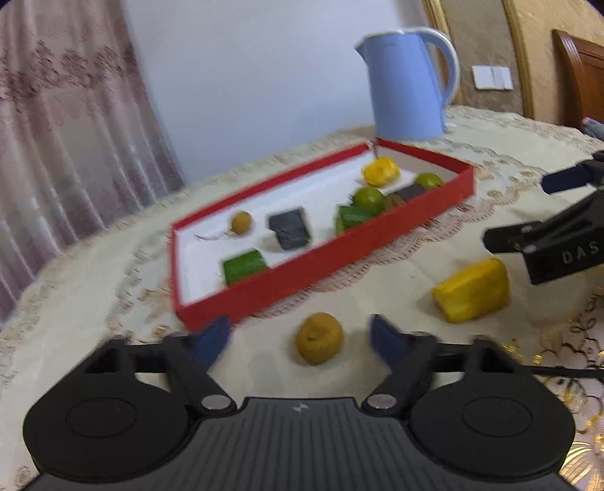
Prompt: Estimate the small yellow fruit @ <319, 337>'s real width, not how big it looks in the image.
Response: about 2.9cm

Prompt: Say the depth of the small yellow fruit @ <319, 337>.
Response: about 14.9cm

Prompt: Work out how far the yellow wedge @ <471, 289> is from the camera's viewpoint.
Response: about 14.2cm

